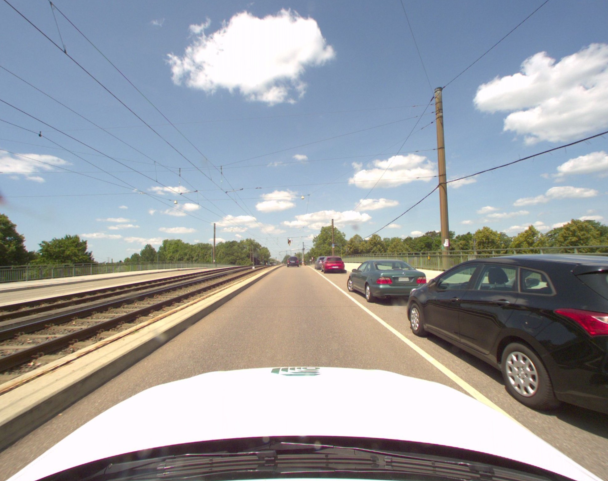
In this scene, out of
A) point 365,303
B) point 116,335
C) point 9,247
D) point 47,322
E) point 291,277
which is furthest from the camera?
point 9,247

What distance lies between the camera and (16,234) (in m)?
57.8

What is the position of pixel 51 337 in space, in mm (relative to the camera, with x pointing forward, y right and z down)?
(5076, -4513, 1707)

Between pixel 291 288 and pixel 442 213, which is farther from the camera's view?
pixel 442 213

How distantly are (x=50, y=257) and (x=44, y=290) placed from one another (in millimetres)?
45881

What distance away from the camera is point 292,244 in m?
77.1

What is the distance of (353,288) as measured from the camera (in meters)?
12.2

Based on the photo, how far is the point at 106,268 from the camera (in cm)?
3184

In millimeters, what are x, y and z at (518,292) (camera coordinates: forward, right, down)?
(3300, 2296, 557)

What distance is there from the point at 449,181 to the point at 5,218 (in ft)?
252

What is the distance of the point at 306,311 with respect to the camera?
8073 mm

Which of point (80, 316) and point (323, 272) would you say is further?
point (323, 272)

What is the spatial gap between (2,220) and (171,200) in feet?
162

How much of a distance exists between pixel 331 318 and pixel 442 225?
14581 millimetres

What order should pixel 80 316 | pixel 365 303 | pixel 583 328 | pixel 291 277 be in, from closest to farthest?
pixel 583 328 < pixel 80 316 < pixel 365 303 < pixel 291 277

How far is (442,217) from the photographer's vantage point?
19.1 m

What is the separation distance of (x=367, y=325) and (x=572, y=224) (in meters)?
92.4

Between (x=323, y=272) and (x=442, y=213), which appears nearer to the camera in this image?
(x=442, y=213)

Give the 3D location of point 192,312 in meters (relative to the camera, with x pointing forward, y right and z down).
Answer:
(6.91, -2.66, 1.68)

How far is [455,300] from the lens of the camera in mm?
4308

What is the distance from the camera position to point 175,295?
10767mm

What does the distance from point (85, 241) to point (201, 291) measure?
5910 centimetres

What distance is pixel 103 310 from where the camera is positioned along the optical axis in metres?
7.71
